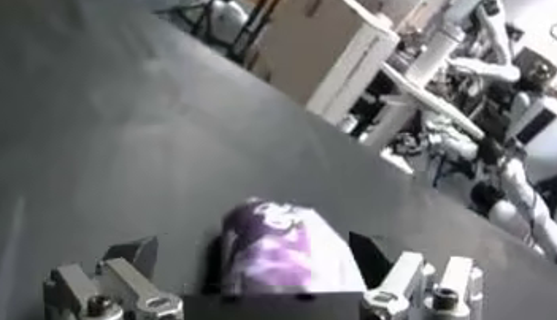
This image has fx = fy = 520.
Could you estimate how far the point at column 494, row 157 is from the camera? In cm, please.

176.7 cm

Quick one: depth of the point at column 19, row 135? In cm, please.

25.7 cm

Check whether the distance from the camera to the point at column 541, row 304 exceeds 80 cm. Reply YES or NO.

NO

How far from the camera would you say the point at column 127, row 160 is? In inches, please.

11.9 in

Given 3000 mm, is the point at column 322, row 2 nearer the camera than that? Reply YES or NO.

YES

